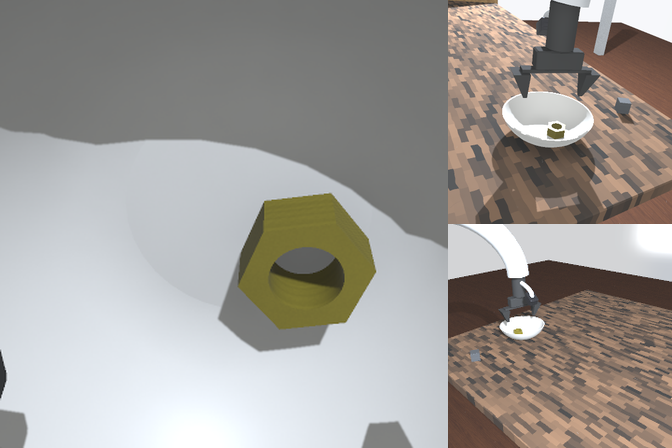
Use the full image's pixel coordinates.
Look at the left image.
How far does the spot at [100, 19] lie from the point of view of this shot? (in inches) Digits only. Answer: 5.6
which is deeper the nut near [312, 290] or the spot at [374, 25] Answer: nut near [312, 290]
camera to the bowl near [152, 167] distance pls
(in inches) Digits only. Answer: 6.9
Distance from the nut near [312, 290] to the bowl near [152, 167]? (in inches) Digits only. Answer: 2.2
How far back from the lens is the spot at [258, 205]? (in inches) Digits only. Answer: 7.1
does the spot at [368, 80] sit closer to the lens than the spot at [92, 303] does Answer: Yes
